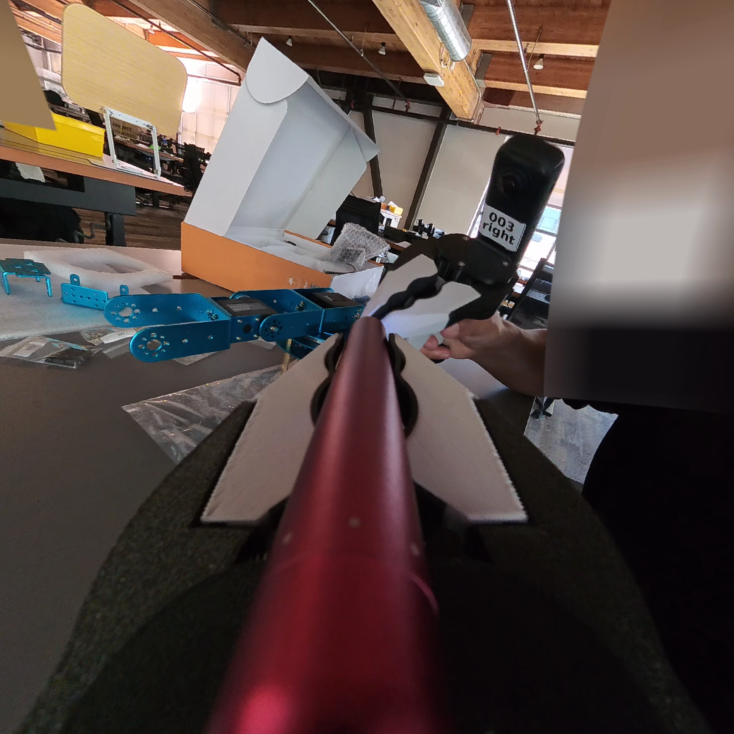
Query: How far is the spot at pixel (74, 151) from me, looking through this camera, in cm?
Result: 114.6 cm
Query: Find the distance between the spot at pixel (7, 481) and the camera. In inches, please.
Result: 7.2 in
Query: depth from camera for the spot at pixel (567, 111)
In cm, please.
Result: 460.0 cm
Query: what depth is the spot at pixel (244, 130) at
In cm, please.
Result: 44.5 cm
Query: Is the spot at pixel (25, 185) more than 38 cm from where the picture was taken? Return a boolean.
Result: true
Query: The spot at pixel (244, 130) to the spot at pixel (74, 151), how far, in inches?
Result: 48.3 in
